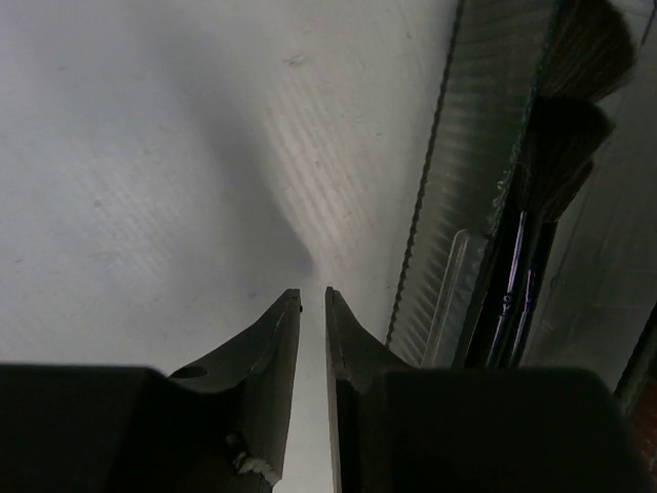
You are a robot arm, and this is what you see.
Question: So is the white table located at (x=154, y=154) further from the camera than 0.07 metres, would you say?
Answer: Yes.

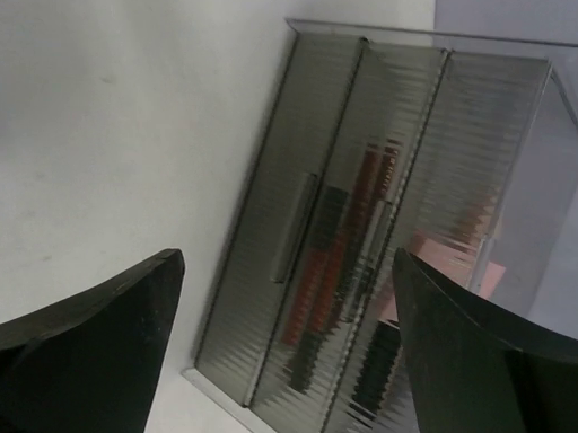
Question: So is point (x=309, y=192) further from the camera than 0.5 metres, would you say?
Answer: No.

